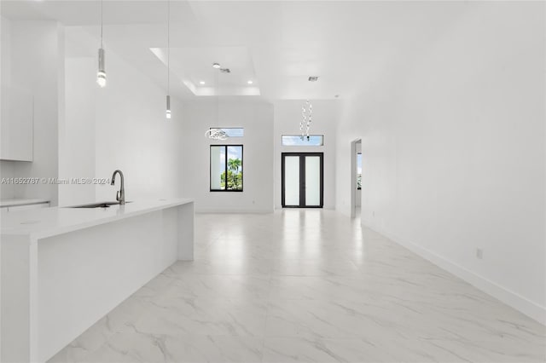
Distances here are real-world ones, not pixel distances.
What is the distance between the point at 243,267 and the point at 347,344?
186 centimetres

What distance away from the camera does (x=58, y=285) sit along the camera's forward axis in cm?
184

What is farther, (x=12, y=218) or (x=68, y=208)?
(x=68, y=208)

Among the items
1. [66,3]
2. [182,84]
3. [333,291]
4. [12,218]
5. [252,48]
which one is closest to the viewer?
[12,218]

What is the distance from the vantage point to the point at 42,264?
171 cm

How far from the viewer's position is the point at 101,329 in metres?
2.05

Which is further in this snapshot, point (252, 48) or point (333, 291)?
point (252, 48)

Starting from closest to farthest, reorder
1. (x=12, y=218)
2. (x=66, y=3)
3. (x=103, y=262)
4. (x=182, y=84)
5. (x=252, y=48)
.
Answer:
(x=12, y=218)
(x=103, y=262)
(x=66, y=3)
(x=252, y=48)
(x=182, y=84)

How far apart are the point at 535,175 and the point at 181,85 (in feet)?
24.1

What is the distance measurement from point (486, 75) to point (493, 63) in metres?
0.12

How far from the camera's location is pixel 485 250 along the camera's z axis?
9.18 ft

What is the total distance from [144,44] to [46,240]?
4.46 metres

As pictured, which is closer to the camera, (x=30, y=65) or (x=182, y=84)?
(x=30, y=65)

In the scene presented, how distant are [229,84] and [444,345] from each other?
782 centimetres

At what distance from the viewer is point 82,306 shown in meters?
2.02

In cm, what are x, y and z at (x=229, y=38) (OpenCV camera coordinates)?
(-73, -238, 472)

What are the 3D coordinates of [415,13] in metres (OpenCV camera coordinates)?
(1.86, -2.20, 3.71)

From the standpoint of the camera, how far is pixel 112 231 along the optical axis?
2.45 m

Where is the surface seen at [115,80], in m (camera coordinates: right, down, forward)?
(-3.11, -2.00, 5.61)

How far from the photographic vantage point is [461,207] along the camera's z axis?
3156 mm

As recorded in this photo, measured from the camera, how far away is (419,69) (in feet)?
13.7

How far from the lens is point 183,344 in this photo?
6.11ft

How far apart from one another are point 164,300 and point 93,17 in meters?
3.80
